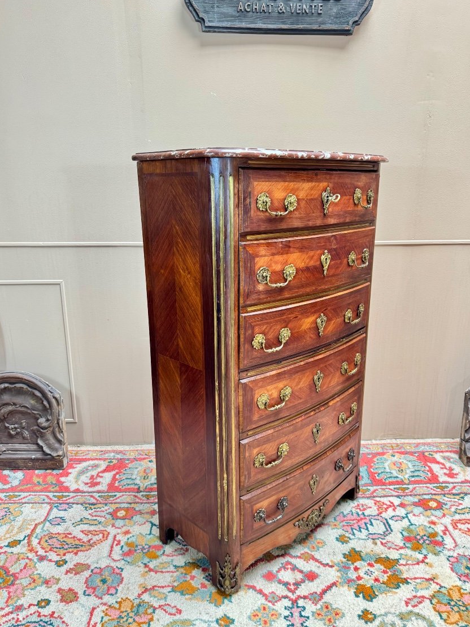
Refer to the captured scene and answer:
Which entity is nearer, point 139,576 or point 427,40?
point 139,576

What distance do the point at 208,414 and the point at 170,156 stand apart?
32.3 inches

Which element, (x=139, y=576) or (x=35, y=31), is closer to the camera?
(x=139, y=576)

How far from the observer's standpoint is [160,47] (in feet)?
6.71

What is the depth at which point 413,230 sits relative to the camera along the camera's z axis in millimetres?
2312

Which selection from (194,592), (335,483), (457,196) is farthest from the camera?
(457,196)

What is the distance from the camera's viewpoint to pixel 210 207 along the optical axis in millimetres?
1300

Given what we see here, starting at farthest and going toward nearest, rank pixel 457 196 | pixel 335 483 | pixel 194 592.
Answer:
1. pixel 457 196
2. pixel 335 483
3. pixel 194 592

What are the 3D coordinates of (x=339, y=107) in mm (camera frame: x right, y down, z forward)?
(498, -976, 2145)

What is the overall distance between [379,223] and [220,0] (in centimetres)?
124

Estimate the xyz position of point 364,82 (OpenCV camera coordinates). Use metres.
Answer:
(0.61, -1.08, 2.12)

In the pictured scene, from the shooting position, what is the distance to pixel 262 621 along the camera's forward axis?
4.95 feet

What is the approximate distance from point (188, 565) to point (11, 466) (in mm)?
1158

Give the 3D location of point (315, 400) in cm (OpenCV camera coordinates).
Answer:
(30, 33, 169)

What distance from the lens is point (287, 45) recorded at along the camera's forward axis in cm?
206

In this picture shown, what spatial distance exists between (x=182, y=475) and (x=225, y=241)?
0.91 m

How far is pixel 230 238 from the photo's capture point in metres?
1.31

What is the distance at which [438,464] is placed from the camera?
7.83 feet

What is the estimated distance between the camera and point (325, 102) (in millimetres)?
2134

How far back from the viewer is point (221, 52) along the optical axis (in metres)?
2.05

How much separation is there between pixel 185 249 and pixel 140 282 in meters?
0.96

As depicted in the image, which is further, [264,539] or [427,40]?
[427,40]

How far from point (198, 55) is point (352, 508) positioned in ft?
7.16
